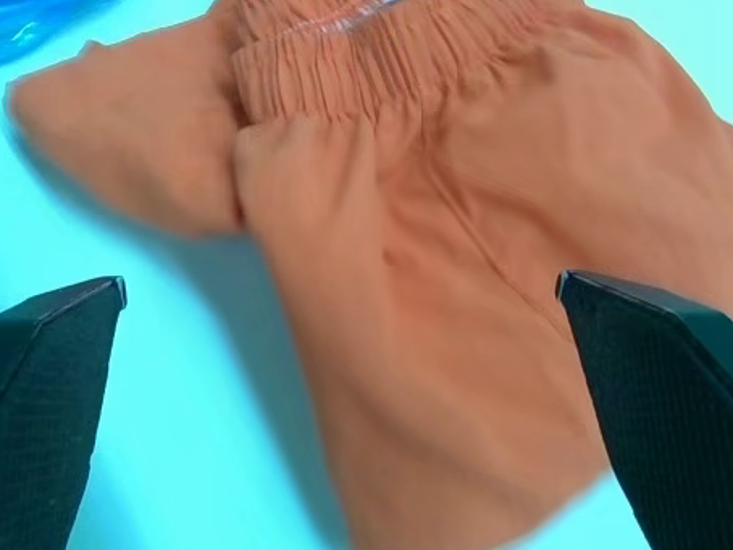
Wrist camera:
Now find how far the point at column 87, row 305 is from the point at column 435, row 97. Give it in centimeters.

About 13.3 cm

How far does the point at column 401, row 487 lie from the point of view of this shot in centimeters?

About 15.1 cm

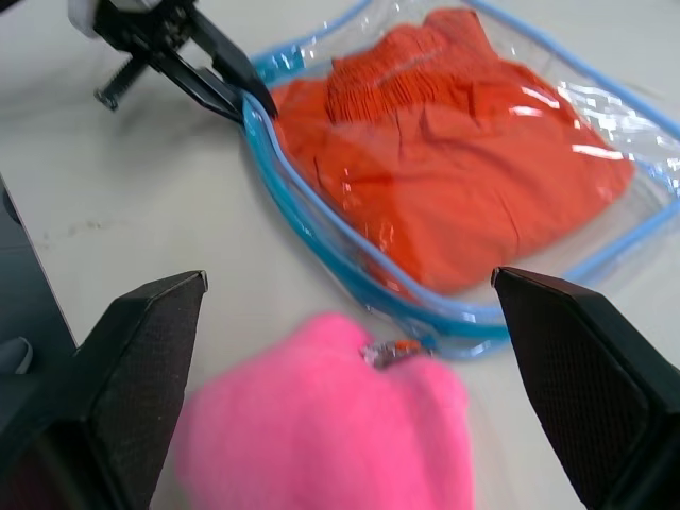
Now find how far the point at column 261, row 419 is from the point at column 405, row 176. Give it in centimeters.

About 14.2 cm

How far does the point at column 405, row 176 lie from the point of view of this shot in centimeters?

About 21.9 cm

